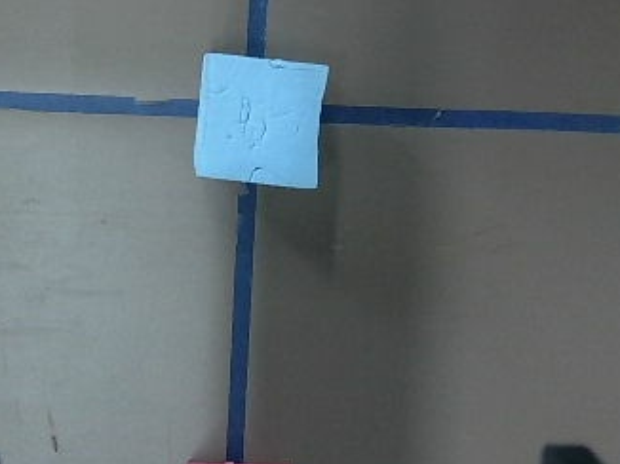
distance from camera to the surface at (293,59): 0.508 meters
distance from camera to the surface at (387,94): 0.518 meters
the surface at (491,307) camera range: 0.551 meters
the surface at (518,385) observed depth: 0.562 meters
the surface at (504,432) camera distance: 0.567 meters
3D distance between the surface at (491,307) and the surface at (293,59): 0.190 meters
